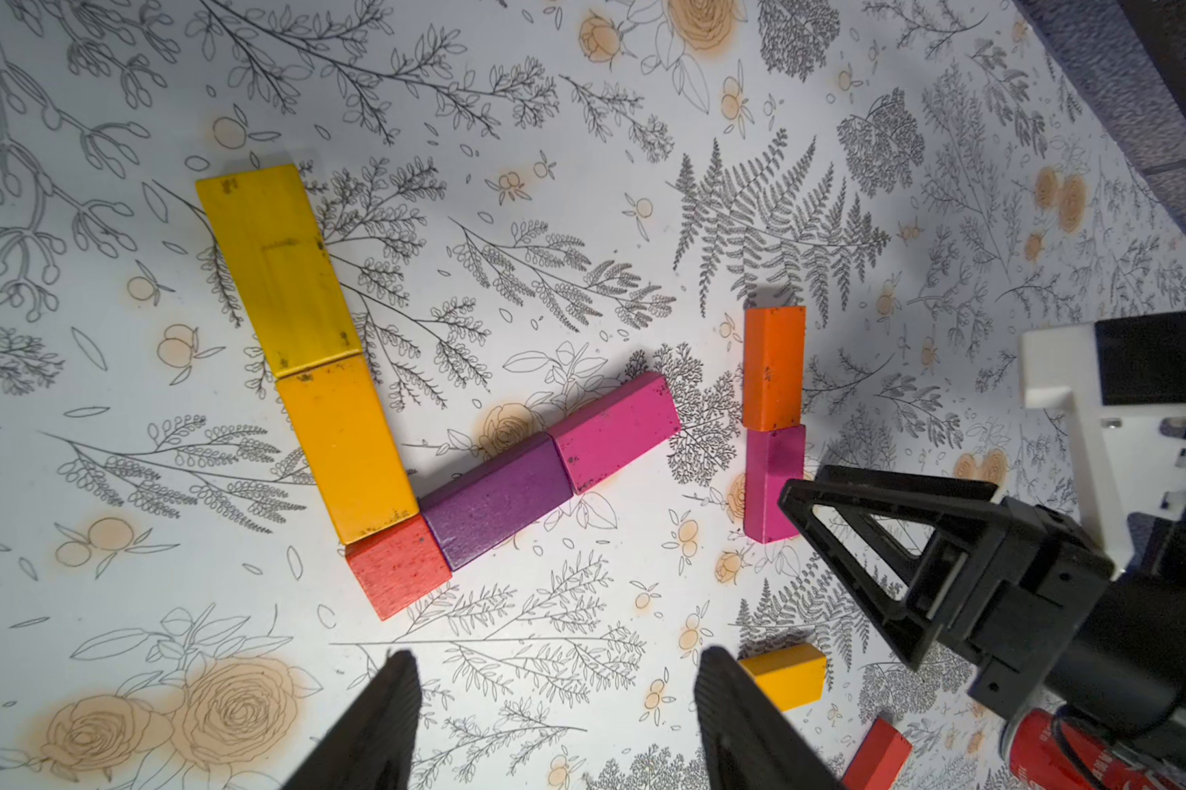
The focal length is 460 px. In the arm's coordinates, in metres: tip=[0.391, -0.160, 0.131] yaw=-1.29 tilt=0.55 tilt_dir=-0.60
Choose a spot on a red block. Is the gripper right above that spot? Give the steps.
Red block: at (398, 570)
Where the gripper would land: (446, 512)
Offset right in the image ≈ -0.019 m
Offset up in the image ≈ -0.018 m
Image right, in the arm's axes = (cos(yaw), sin(yaw)) = (cos(-1.29), sin(-1.29)) = (0.277, -0.961)
Image up, in the arm's axes = (-sin(yaw), cos(yaw)) = (0.961, 0.277)
Move = offset right × image right + offset up × image up = -0.019 × (0.277, -0.961) + (-0.018) × (0.961, 0.277) = (-0.023, 0.013) m
Goal = tip + move = (0.391, -0.160) + (-0.023, 0.013) = (0.368, -0.147) m
Distance to move = √((-0.023)² + 0.013²) = 0.026 m
Lined up (within 0.02 m)? 0.026 ≥ 0.02, so no
